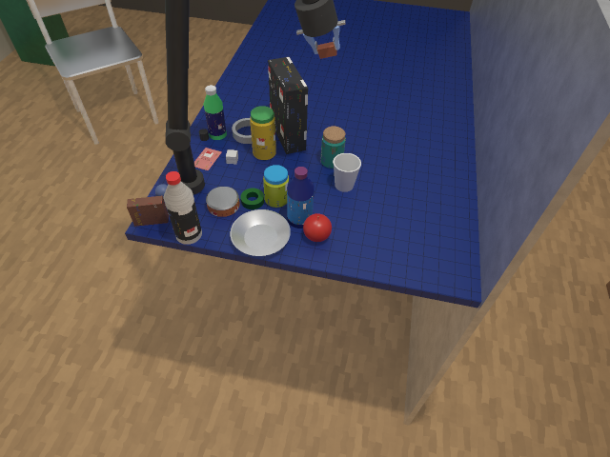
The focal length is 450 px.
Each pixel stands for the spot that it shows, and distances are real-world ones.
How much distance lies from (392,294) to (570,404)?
81.8cm

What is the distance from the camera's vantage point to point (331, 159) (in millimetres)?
1259

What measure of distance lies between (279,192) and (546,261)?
1.69 m

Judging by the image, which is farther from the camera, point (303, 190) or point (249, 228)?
point (249, 228)

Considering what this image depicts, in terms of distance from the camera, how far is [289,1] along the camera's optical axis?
197.0 cm

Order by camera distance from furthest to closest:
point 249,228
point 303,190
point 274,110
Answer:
point 274,110 → point 249,228 → point 303,190

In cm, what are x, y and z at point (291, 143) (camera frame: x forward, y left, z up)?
(129.9, 4.0, 24.8)

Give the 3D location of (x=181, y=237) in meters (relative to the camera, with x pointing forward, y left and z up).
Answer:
(1.086, 0.300, -0.022)

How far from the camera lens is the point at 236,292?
206.7cm

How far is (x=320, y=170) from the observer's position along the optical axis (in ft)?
4.22

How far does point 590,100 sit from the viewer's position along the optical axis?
671mm

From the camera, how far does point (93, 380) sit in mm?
1793

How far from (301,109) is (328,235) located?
371 mm

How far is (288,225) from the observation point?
1.12 metres

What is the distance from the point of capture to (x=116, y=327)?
1.94 m

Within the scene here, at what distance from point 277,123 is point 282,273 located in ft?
3.18

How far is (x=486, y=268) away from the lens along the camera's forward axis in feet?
3.38

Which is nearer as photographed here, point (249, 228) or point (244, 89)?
point (249, 228)

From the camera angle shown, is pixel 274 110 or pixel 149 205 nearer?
pixel 149 205

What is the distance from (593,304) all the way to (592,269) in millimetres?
207

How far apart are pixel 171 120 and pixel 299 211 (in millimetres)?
371

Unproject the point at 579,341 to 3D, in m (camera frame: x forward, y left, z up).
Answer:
(1.955, -1.200, -0.494)

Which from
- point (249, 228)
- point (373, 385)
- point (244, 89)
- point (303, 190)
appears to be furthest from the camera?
point (373, 385)
